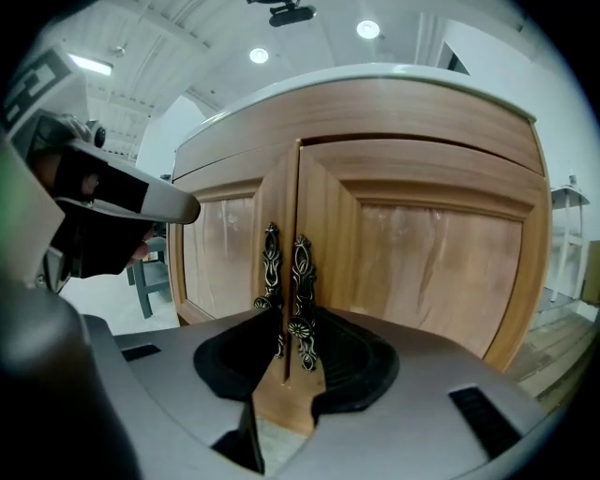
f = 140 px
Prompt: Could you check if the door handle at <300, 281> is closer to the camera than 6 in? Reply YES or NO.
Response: YES

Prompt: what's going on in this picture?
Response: a gripper is right up against a wooden cabinet with two closed doors and ornate metal handles, in a bright room with white walls and ceiling lights.

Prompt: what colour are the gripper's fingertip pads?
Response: black

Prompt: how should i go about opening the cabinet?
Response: grip one handle and pull gently outward

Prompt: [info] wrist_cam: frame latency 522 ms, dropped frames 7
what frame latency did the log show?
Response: the log showed a frame latency of 522 ms.

